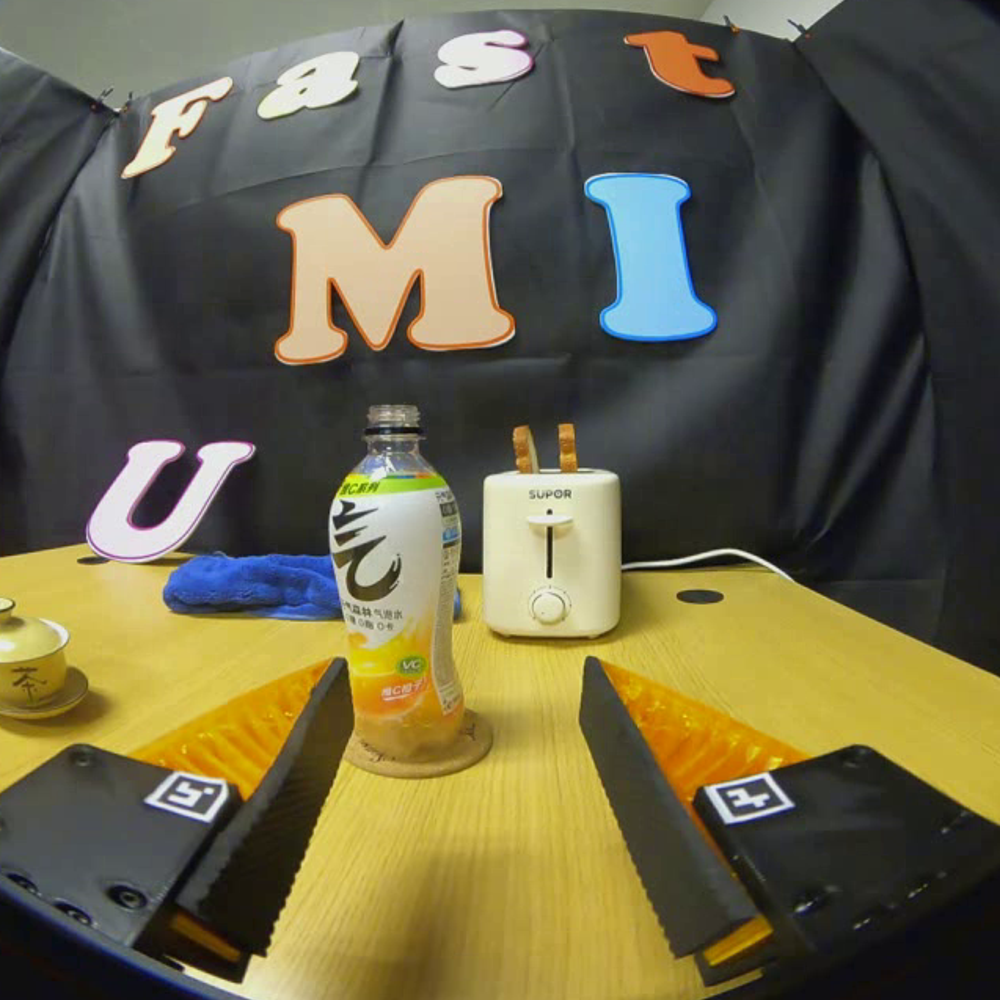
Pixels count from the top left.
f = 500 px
Operator: What's the grasp width for the bottle in cm?
Robot: 6 centimeters
Operator: How far back from the lens is the boxy cream toaster in cm?
Robot: 43 centimeters
Operator: From where this photo was taken, how far away is the blue terry towel @ <259, 584> in cm?
Robot: 47 centimeters
Operator: Please report the distance between the lens and the bottle. Measure in cm.
Robot: 22 centimeters
